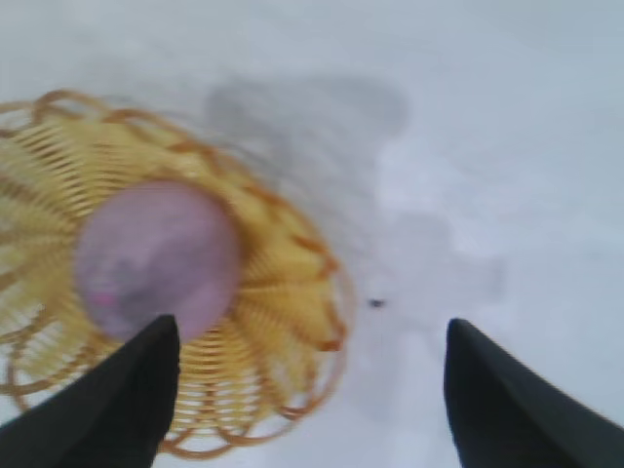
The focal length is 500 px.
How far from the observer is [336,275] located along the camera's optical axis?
21.9cm

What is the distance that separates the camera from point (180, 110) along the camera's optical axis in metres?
0.214

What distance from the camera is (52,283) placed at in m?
0.209

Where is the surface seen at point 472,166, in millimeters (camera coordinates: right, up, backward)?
(67, 24, -214)

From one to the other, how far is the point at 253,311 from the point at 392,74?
116 millimetres

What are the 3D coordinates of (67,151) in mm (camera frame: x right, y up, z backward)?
(-97, 28, -197)

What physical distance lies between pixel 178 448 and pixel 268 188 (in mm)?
110

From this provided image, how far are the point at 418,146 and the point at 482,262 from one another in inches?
2.27

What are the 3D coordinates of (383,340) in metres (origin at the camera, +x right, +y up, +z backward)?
(0.031, -0.053, -0.224)

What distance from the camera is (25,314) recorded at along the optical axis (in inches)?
8.08

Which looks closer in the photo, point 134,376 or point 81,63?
point 134,376

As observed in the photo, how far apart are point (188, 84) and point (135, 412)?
153mm

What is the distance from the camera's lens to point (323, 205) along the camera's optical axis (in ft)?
0.711

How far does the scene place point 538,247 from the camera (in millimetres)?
218

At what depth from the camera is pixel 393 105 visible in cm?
21.2

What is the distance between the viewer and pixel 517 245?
0.217 metres

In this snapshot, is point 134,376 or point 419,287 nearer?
point 134,376

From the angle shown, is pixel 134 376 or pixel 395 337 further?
pixel 395 337

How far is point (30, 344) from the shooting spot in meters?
0.204

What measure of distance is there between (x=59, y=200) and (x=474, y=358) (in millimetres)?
174

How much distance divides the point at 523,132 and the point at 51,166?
19.3cm
